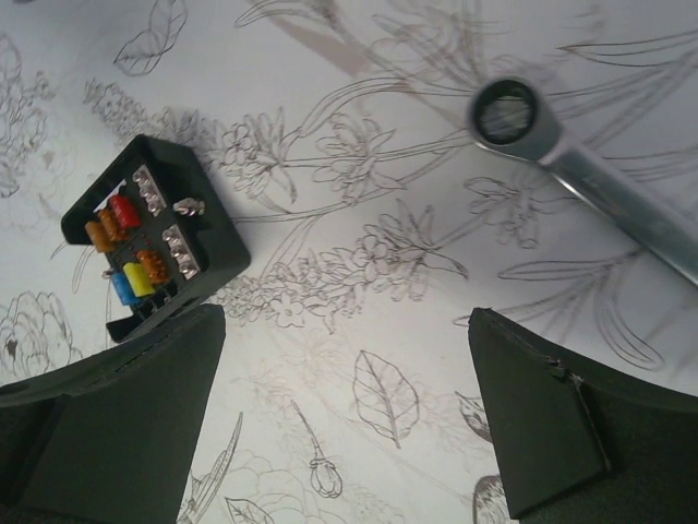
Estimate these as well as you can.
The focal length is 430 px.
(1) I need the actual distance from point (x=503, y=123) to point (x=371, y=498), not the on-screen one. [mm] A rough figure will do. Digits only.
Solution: 192
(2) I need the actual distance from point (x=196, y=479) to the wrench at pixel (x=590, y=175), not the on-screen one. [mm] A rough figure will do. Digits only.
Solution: 275
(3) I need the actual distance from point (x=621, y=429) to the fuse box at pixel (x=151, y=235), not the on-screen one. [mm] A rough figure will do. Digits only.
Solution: 233
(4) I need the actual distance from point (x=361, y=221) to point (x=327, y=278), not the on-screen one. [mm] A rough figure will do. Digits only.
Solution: 35
